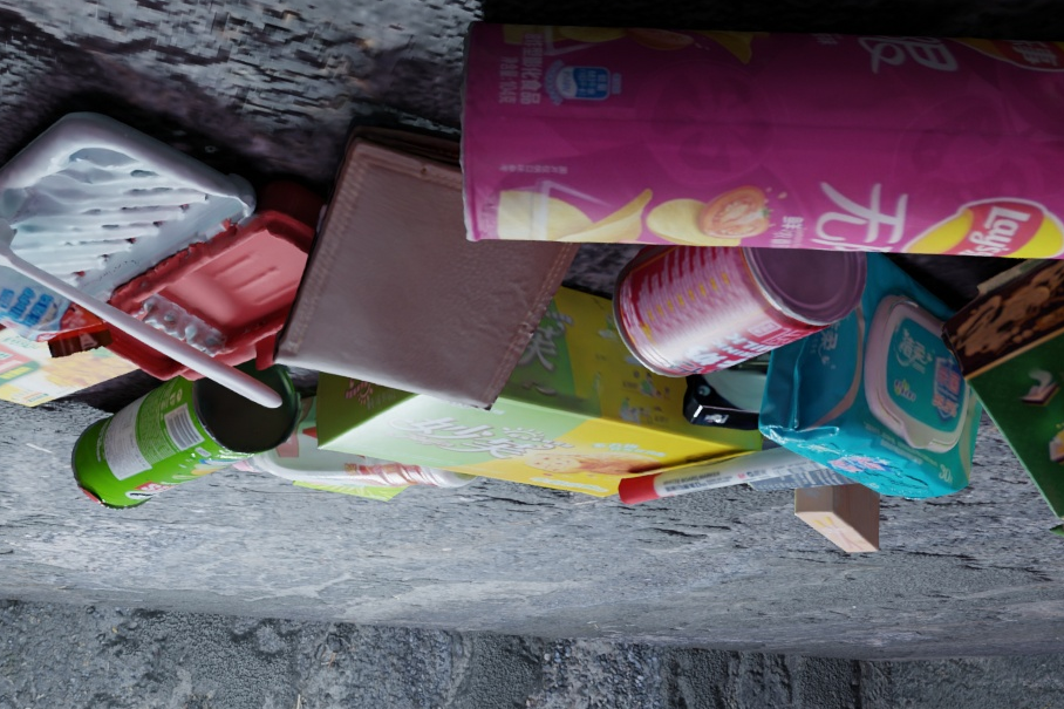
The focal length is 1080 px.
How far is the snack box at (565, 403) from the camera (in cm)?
61.4
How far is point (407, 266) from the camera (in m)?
0.42
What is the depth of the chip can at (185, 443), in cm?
72.8
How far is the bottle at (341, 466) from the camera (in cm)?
74.2
